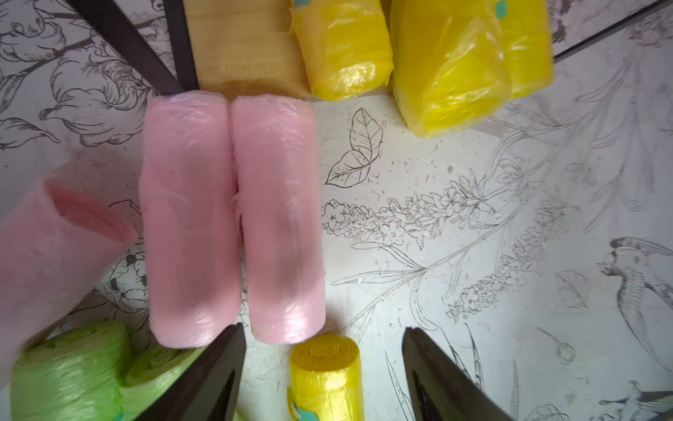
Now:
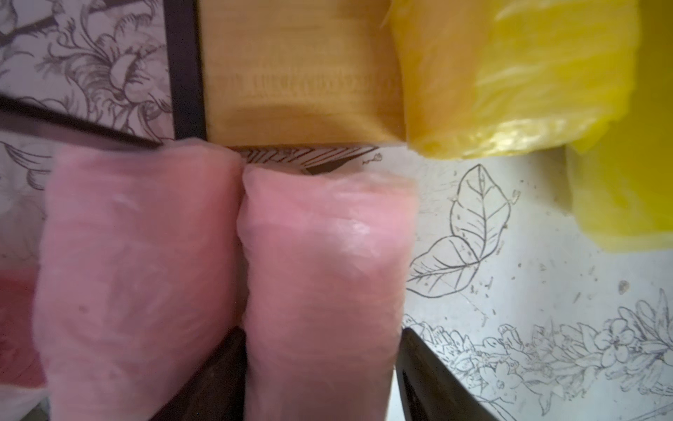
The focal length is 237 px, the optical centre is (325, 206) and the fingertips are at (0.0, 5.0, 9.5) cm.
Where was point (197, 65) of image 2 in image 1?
[192, 62]
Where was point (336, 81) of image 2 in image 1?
[273, 65]
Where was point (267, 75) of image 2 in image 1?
[233, 65]
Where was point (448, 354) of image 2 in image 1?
[361, 220]
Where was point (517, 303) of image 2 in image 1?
[395, 185]
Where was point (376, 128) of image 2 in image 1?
[299, 90]
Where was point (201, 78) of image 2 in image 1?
[195, 69]
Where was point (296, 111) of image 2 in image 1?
[252, 83]
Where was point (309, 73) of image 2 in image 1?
[257, 62]
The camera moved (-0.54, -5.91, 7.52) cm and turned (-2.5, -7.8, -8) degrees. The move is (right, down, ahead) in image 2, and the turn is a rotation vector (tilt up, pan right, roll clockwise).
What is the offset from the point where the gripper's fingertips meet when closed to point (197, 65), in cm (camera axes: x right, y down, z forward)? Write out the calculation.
Match in image 1: (192, 62)
Lens distortion: small
Without the rotation = (192, 62) rotated by (2.5, 7.8, 8) degrees = (249, 42)
Disparity in x = 249 - 197 = 52 px
Pixels from centre = 249 - 325 = -76 px
Depth = (focal length · move right - pixels from centre · move ahead) / disparity = (237 · (-0.54) - (-76) · 7.52) / 52 = (-127.98 - (-571.52)) / 52 = 443.54 / 52 = 8.5 cm
Right of the camera ≈ -4.6 cm
Down from the camera ≈ -4.8 cm
Offset = (right, down, depth) - fingertips = (-4.6, -4.8, 8.5) - (0.0, 5.0, 9.5) = (-4.6, -9.8, -1.0) cm
Would the fingertips close on that exact spot? no
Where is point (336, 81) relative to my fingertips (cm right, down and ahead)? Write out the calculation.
Match in image 1: (273, 65)
Lens distortion: small, but non-square pixels can throw off triangulation
Estimated depth ≈ 9.4 cm
Right of the camera ≈ 0.4 cm
Down from the camera ≈ -4.6 cm
Offset = (right, down, depth) - fingertips = (0.4, -4.6, 9.4) - (0.0, 5.0, 9.5) = (0.4, -9.6, -0.1) cm
Would the fingertips close on that exact spot? no
